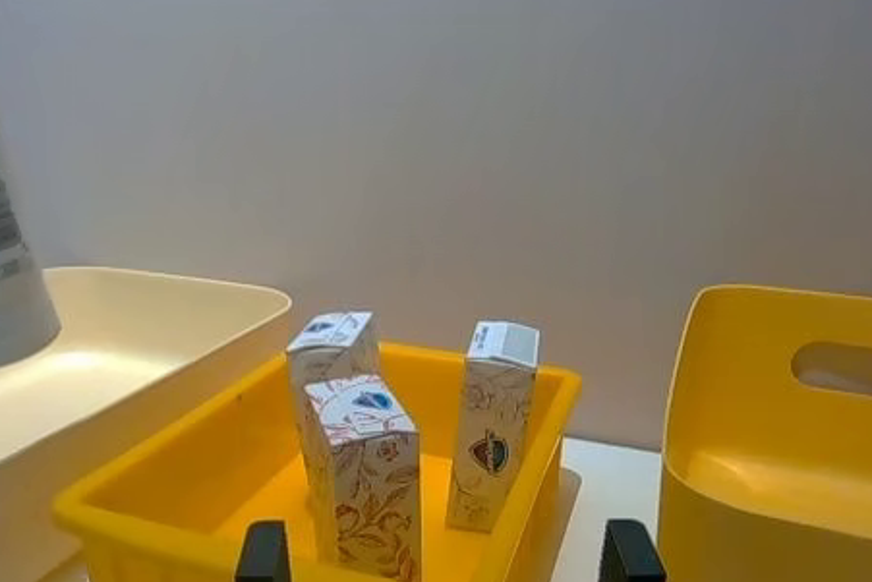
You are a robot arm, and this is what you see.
How long does the carton at (501,362) measure from end to end (inches)? Round it.
4
Does the carton at (501,362) measure wider than 3 in across?
no
